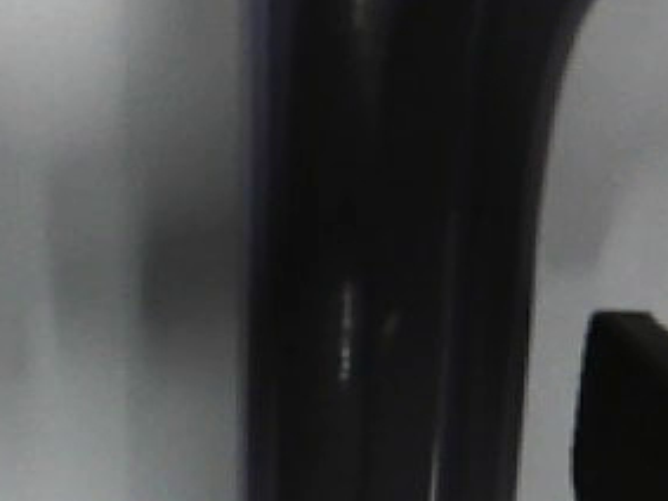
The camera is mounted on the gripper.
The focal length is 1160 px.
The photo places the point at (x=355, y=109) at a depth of 13.2cm.
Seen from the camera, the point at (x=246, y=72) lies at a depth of 12.7cm.
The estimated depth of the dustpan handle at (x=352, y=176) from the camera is 13.5cm.
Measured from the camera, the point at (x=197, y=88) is 12.5cm away.
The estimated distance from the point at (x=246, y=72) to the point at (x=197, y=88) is 0.6cm.
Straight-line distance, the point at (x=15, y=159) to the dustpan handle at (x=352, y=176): 3.8cm.
